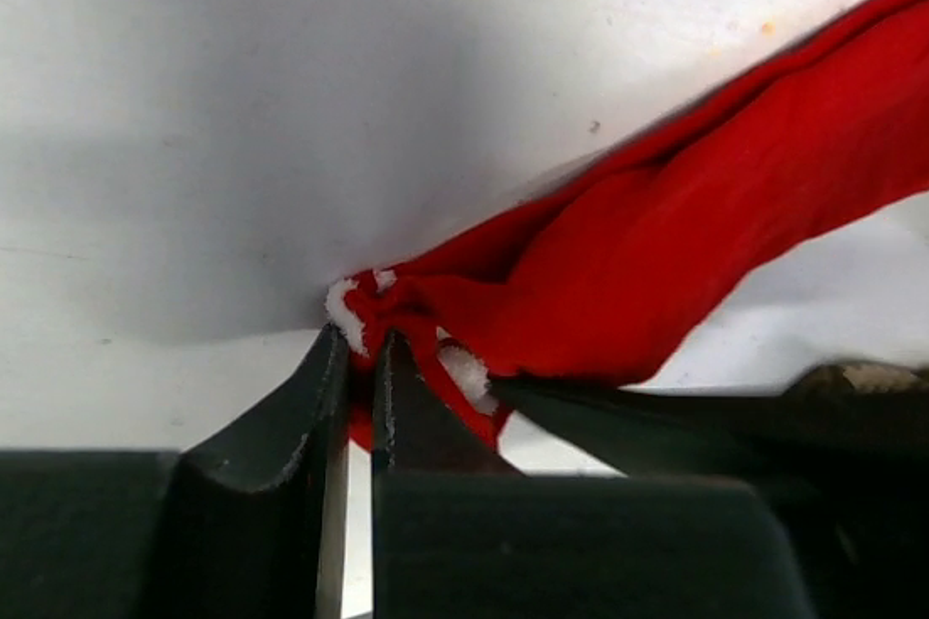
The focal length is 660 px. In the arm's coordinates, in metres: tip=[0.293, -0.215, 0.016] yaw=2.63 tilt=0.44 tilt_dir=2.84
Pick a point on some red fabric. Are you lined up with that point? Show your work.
Red fabric: pixel (590, 279)
Going straight down, the gripper lands at: (353, 310)
Gap right in the picture ≈ 0.057 m
Gap up in the picture ≈ 0.000 m
Picture right, in the arm's axes = (cos(yaw), sin(yaw)) = (cos(2.63), sin(2.63)) = (-0.872, 0.490)
Picture up, in the arm's axes = (-sin(yaw), cos(yaw)) = (-0.490, -0.872)
Move = gap right × picture right + gap up × picture up = 0.057 × (-0.872, 0.490) + 0.000 × (-0.490, -0.872) = (-0.050, 0.028) m
New position = tip + move = (0.293, -0.215) + (-0.050, 0.028) = (0.243, -0.187) m
Length of the move = √((-0.050)² + 0.028²) = 0.057 m
Lined up (within 0.02 m)? 0.057 ≥ 0.02, so no
